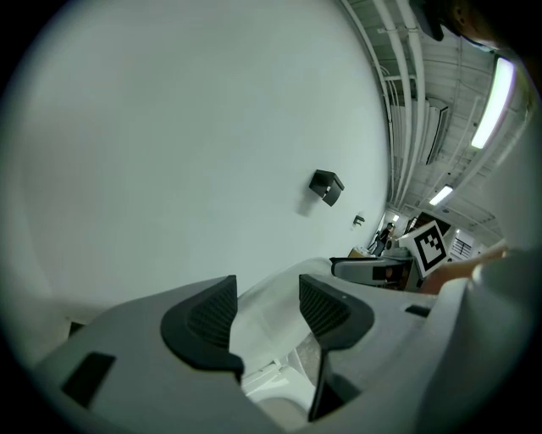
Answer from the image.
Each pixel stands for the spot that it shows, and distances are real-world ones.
Measure the straight-line distance from the point at (x=343, y=237) to the point at (x=268, y=141).

~132.7 centimeters

How much extra depth does the point at (x=366, y=235) have over the point at (x=154, y=166)?

Something like 219.5 centimeters.

Which object lies further away from the lens, the point at (x=362, y=270) or the point at (x=368, y=120)?

The point at (x=368, y=120) is further away.

Which of the point at (x=370, y=238) and the point at (x=268, y=141) is at the greater distance from the camera?

That would be the point at (x=370, y=238).

What's the depth of the point at (x=343, y=237) in this frame?

It's roughly 131.0 centimeters from the lens.

